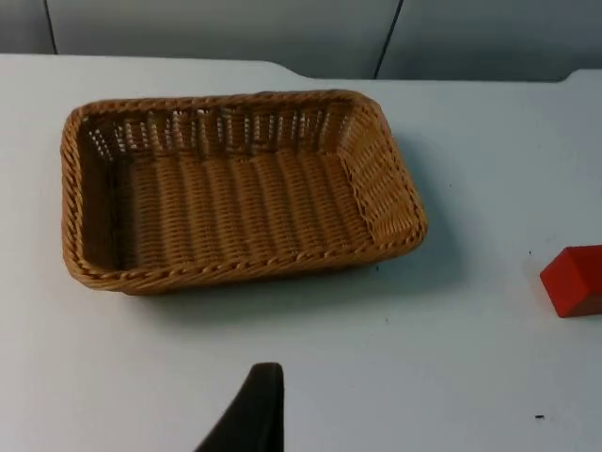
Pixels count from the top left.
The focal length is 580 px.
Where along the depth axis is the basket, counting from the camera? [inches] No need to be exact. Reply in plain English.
The z-distance from the camera to the basket is 22 in.
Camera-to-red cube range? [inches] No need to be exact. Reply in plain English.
The camera is separated from the red cube by 21 in.
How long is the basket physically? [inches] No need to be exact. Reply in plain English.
The true length of the basket, not its pixel size, is 12 in.
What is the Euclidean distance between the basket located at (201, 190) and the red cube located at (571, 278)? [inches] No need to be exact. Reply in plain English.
A straight line from the basket located at (201, 190) to the red cube located at (571, 278) would be 14 in long.
